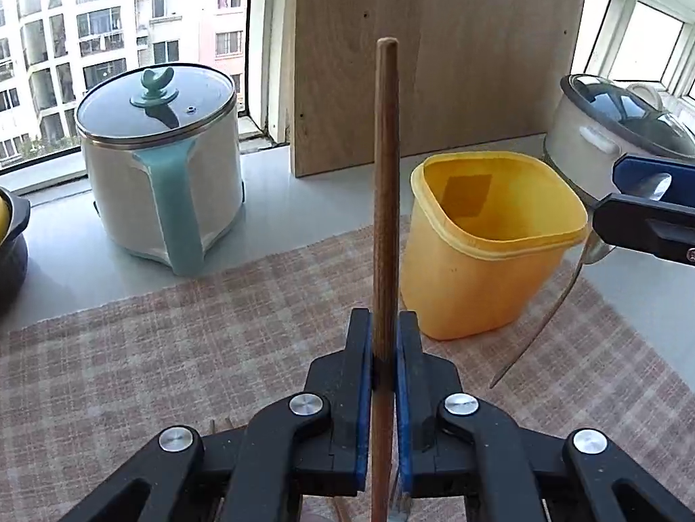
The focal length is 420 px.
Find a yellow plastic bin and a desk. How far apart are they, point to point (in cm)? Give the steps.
Yellow plastic bin: pixel (487, 243), depth ≈ 28.0 cm
Desk: pixel (677, 304), depth ≈ 46.1 cm
Difference in the image plane ≈ 35.2 cm
Depth difference = 46.1 − 28.0 = 18.1 cm
Straight-line distance = √(difference in the image plane² + depth difference²) = √(35.2² + 18.1²) = 39.6 cm
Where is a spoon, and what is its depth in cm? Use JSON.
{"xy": [597, 249], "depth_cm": 13.9}
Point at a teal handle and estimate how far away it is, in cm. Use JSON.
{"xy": [162, 175], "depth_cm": 29.6}
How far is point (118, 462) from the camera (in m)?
0.232
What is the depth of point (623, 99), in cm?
57.0
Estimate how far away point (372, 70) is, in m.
0.508
